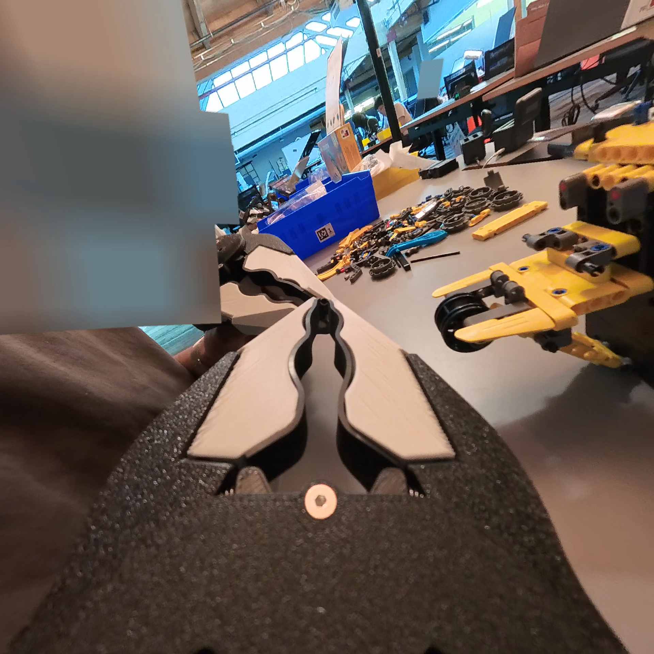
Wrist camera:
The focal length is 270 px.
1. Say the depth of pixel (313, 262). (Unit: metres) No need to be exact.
Approx. 0.60 metres.
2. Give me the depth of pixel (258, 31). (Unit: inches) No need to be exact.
Approx. 187 inches.
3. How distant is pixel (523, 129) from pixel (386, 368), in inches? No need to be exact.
Approx. 30 inches.
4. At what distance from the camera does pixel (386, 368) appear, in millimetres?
Approx. 89 millimetres.
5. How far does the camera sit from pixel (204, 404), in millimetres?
Approx. 76 millimetres.
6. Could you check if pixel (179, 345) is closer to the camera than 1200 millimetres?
No.
